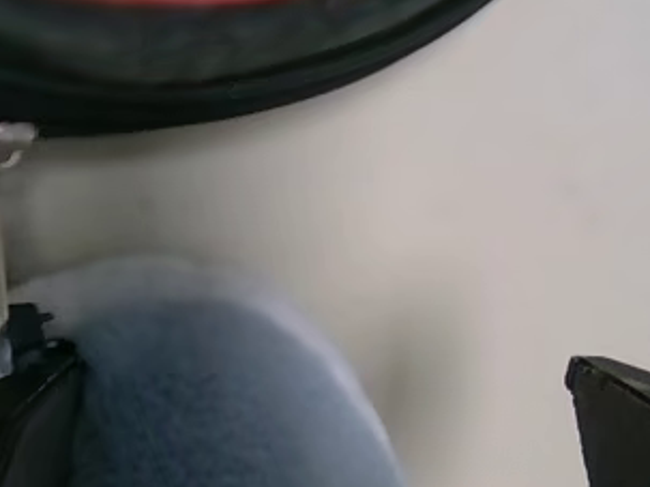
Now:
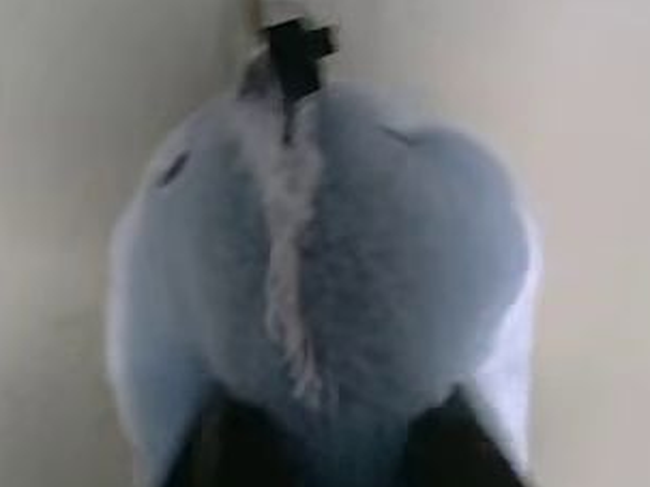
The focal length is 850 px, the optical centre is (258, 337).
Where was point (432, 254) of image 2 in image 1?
[250, 432]
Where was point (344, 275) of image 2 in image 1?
[177, 469]
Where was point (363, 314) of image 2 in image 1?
out of view
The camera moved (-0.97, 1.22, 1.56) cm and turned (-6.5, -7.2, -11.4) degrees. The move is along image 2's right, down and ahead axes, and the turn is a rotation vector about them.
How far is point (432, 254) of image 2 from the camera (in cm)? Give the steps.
Match in image 1: (250, 432)
Lens distortion: small
With the camera's turn undone = (250, 432) rotated by (6.5, 7.2, 11.4) degrees = (347, 343)
Disparity in y = 343 - 254 = 89 px
Pixels from centre = 343 - 337 = 6 px
Depth = (focal length × move down - pixels from centre × move ahead) / disparity = (850 × 1.22 - 6 × 1.56) / 89 = (1037 - 9.36) / 89 = 1027.64 / 89 = 11.5 cm
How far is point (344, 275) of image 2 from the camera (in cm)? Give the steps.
Match in image 1: (177, 469)
Lens distortion: small
With the camera's turn undone = (177, 469) rotated by (6.5, 7.2, 11.4) degrees = (269, 364)
Disparity in y = 364 - 275 = 89 px
Pixels from centre = 364 - 337 = 27 px
Depth = (focal length × move down - pixels from centre × move ahead) / disparity = (850 × 1.22 - 27 × 1.56) / 89 = (1037 - 42.12) / 89 = 994.88 / 89 = 11.2 cm
